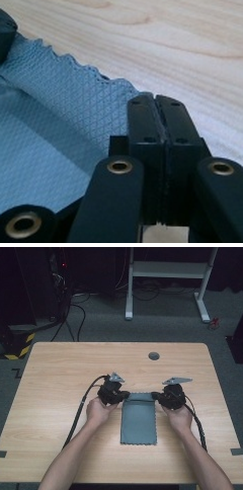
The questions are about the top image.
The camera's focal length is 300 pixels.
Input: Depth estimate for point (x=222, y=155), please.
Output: Roughly 0.136 m.
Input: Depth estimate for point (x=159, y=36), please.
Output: Roughly 0.179 m.
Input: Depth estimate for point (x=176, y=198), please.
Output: Roughly 0.079 m.
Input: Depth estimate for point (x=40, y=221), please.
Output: Roughly 0.058 m.
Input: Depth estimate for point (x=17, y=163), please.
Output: Roughly 0.143 m.
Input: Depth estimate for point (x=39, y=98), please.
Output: Roughly 0.138 m.
